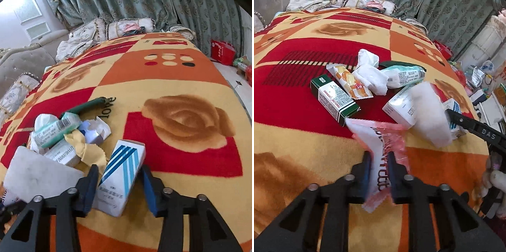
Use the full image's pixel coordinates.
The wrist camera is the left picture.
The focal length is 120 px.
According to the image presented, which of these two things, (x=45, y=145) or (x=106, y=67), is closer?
(x=45, y=145)

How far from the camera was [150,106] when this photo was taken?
183 mm

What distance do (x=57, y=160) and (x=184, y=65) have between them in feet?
1.090

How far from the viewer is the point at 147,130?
15.6 cm

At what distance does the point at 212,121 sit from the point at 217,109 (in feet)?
0.103

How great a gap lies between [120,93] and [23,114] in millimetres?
583

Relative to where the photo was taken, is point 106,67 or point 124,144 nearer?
point 124,144

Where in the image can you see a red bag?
(222, 52)

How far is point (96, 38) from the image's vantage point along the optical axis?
4.393 feet

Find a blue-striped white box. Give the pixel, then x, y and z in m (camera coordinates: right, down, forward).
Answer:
(122, 174), at (-0.003, 0.042, 0.098)

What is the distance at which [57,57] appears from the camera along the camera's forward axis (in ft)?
3.927

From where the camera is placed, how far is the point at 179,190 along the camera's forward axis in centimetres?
9.9

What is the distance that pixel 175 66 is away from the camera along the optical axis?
253mm

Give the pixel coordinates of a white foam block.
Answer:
(39, 174)

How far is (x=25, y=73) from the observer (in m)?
0.818

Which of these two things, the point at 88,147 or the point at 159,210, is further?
the point at 88,147

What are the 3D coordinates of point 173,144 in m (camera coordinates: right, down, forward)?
(0.057, 0.021, 0.133)

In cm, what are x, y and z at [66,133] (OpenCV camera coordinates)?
(-8.0, 0.9, 14.8)

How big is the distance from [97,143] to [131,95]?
0.361ft

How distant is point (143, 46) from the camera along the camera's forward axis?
43.6cm
